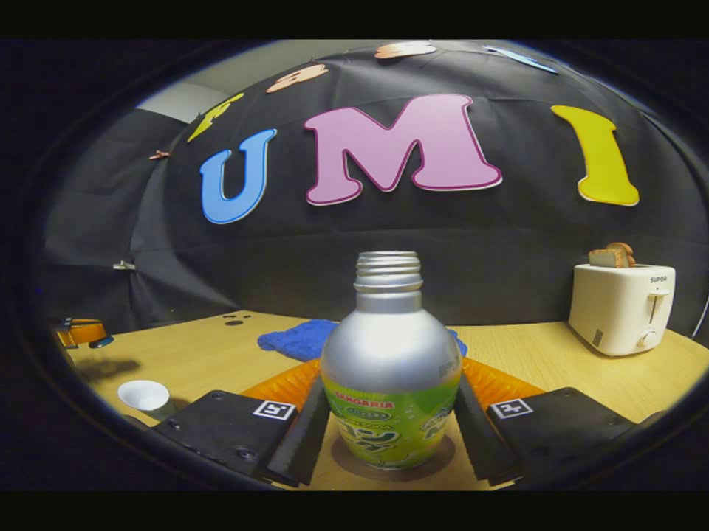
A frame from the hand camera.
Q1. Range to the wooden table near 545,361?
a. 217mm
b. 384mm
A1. a. 217mm

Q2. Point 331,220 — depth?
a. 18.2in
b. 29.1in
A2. a. 18.2in

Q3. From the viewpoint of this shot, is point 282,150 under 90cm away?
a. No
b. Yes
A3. b. Yes

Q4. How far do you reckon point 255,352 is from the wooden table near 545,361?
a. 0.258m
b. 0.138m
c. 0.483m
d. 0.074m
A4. c. 0.483m

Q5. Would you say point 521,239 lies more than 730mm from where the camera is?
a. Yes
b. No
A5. b. No

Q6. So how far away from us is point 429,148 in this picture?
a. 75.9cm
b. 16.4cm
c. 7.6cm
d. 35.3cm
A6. d. 35.3cm

